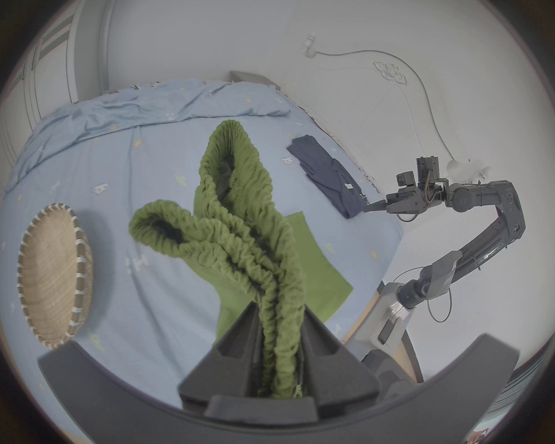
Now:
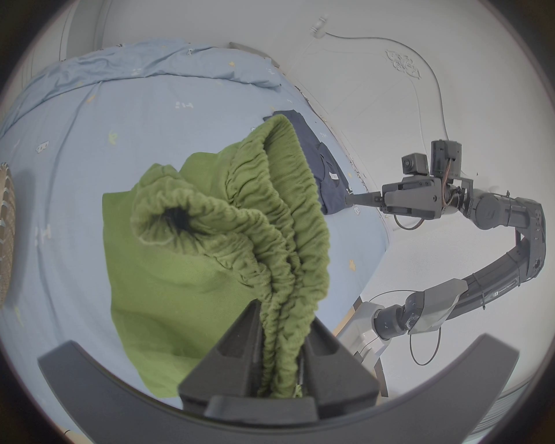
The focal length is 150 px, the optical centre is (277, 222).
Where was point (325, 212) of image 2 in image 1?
[347, 216]
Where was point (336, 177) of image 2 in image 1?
[351, 186]
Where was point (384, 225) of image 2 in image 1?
[396, 218]
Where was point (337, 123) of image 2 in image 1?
[342, 135]
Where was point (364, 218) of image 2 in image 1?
[378, 216]
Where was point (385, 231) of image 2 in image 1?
[398, 224]
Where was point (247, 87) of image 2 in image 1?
[265, 119]
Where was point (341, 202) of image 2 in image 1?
[358, 206]
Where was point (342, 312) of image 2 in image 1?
[372, 290]
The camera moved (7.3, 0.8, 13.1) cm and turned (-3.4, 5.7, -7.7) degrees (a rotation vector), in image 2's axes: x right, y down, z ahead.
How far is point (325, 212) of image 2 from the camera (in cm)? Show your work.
Match in image 1: (347, 216)
Lens distortion: small
Corrected for the turn = (347, 216) rotated by (3.4, -5.7, 7.7) degrees = (330, 216)
Parallax in x = 330 - 325 = 5 px, too small to triangulate
Estimated depth: about 40.5 cm
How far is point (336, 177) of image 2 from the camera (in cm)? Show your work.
Match in image 1: (351, 186)
Lens distortion: too large to triangulate
Estimated depth: about 50.5 cm
